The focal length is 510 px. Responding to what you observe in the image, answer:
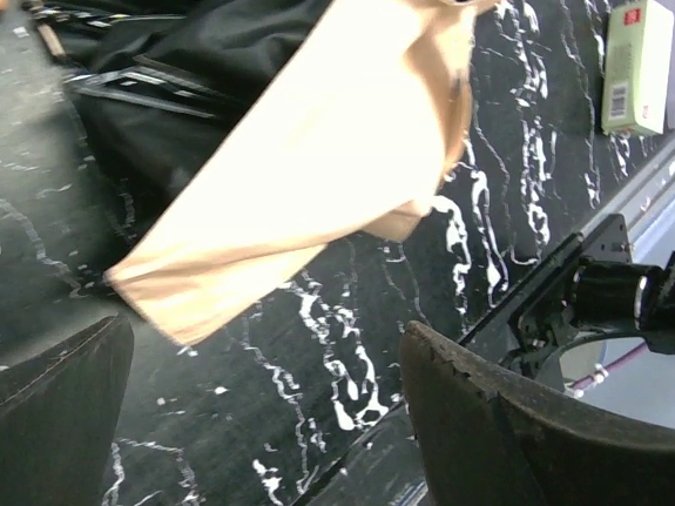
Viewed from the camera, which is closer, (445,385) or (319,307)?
(445,385)

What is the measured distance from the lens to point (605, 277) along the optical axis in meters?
0.47

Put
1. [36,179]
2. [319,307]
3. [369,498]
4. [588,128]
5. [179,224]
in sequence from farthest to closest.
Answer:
[588,128], [369,498], [319,307], [36,179], [179,224]

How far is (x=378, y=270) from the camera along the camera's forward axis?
34.9 centimetres

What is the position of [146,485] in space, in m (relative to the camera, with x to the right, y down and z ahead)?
(-0.100, 0.122, 0.251)

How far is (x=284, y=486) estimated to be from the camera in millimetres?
309

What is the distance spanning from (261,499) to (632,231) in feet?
1.60

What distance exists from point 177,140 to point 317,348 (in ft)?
0.55

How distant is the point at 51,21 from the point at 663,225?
65.8cm

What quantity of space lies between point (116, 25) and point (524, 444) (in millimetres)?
234

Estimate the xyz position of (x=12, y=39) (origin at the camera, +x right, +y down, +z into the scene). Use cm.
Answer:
(-13.8, -9.2, 20.0)

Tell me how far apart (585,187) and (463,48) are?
35.6 centimetres

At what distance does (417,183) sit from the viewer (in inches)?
8.10

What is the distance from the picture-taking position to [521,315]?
45.5 cm

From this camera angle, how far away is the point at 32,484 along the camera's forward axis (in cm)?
8.0

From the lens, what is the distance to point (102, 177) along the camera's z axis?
0.23 meters

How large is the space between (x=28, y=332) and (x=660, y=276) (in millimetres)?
467

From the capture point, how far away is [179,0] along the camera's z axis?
0.752 feet

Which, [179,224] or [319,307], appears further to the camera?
[319,307]

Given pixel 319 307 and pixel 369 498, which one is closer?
pixel 319 307

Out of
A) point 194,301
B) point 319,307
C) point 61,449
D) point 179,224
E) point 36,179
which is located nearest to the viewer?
point 61,449

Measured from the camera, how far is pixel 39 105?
208 millimetres

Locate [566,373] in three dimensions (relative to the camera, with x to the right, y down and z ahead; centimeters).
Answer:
(21.9, 11.7, 51.9)
